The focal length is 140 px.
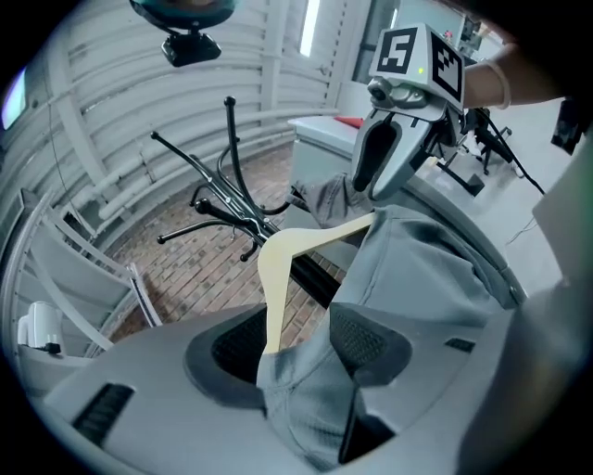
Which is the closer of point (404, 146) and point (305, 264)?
point (404, 146)

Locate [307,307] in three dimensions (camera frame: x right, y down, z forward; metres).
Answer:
(0.043, 0.351, 0.646)

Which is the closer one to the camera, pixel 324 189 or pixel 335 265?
pixel 324 189

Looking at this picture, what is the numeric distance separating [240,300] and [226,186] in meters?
0.550

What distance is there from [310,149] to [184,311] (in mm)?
895

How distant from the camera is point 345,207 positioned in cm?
25.3

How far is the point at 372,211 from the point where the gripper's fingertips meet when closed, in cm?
20.7

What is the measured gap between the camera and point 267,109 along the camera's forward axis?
1457mm

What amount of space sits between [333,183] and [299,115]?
2.172 metres

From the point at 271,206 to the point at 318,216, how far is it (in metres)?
0.802

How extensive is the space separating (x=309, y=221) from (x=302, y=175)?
8.22 inches

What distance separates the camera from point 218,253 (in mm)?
741

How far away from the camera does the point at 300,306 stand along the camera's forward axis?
64.4 cm

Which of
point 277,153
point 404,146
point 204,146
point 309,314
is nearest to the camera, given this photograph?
point 404,146

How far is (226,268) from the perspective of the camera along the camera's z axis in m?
0.700

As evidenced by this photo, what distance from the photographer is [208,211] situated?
17.1cm

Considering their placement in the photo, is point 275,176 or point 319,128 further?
point 275,176

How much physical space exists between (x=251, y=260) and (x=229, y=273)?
139 millimetres

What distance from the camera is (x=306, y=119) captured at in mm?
395

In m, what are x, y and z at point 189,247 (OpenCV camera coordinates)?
(-0.665, 0.066, 0.729)

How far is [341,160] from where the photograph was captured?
37.3cm

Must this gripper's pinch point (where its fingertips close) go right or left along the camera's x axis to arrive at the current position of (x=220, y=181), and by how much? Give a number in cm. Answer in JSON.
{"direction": "left", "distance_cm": 19.6}

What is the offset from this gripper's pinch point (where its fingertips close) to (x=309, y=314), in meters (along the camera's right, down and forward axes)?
(0.048, 0.329, 0.518)

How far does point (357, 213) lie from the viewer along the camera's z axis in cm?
24.7

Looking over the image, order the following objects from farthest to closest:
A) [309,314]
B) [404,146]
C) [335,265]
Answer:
1. [335,265]
2. [309,314]
3. [404,146]

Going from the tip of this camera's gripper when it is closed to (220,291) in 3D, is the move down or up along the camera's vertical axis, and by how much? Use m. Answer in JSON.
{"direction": "down", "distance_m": 0.226}

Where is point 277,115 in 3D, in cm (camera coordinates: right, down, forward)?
(-24.7, -143.5, 134.6)
